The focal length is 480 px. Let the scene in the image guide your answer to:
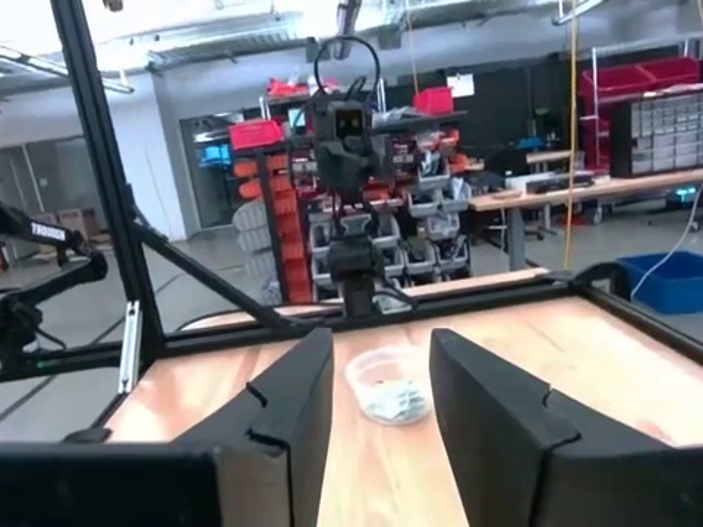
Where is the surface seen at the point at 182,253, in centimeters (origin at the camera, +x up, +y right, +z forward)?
(1.5, -28.0, 77.1)

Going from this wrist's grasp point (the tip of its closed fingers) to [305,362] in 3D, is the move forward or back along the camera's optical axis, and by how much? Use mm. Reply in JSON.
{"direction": "back", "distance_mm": 24}

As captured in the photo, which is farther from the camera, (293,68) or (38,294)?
(293,68)

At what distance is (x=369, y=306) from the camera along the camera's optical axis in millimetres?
804

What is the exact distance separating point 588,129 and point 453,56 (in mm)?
1592

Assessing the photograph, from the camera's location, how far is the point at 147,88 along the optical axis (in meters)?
5.068

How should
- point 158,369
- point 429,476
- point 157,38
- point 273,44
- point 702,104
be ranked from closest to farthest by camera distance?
point 429,476 → point 158,369 → point 702,104 → point 157,38 → point 273,44

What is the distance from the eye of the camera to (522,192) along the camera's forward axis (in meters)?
2.482

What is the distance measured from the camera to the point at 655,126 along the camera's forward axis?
2438 millimetres

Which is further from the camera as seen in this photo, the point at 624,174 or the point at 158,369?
the point at 624,174

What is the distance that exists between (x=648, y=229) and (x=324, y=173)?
4.188 m

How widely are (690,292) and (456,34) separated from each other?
133.72 inches

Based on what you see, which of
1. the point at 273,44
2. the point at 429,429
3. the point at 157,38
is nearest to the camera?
the point at 429,429

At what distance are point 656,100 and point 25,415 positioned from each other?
3668 mm

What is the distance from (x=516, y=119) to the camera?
4.243m

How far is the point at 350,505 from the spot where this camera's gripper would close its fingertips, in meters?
0.353

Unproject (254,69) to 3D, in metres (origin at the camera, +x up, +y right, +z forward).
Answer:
(2.113, -1.068, 5.122)

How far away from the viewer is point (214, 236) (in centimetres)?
525.5

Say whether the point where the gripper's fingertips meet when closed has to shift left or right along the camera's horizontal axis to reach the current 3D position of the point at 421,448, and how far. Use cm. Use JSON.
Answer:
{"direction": "right", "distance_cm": 6.2}

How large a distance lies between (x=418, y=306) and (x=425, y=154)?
160.5cm

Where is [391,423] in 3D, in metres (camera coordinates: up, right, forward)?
(-0.175, 0.043, 0.517)

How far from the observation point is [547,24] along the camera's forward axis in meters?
4.801

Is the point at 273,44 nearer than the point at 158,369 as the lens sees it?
No

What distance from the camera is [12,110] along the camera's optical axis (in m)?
4.714

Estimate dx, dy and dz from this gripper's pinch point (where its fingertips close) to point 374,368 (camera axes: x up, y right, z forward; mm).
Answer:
(-106, 20, 455)

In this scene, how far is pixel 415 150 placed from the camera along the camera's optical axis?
227.2 cm

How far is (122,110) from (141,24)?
1.369 m
